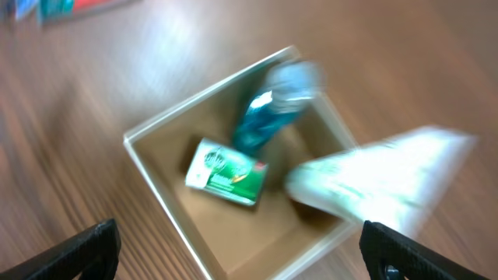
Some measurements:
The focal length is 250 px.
How big is the sideways gap from the hand to the box at column 261, row 242, and which way? Report lengths in centimetres. Reply in plain English.
Answer:
My estimate is 1.9 cm right.
fingertips—the mouthwash bottle distance? Report lengths in centimetres. Reply in plain English.
Answer:
12.5 cm from the fingertips.
Tell me the along-axis distance from the gripper's tips to the box at column 261, row 242. Report lengths in centimetres. Reply in plain English.
Answer:
That'd be 17.3 cm.
What vertical offset, in the gripper frame, lies between the box at column 261, row 242 and the gripper's approach axis? Report lengths in centimetres. Reply in plain English.
Answer:
Approximately 18.9 cm down.
